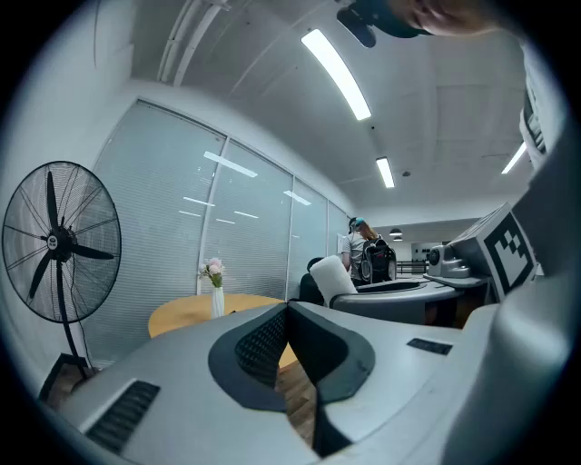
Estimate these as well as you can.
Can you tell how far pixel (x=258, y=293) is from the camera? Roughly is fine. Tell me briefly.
About 5 ft.

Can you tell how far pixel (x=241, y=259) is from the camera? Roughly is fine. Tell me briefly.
About 5 ft.

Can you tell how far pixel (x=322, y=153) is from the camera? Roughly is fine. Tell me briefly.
About 10 ft.

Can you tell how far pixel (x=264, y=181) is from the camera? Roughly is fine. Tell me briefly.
About 6 ft.

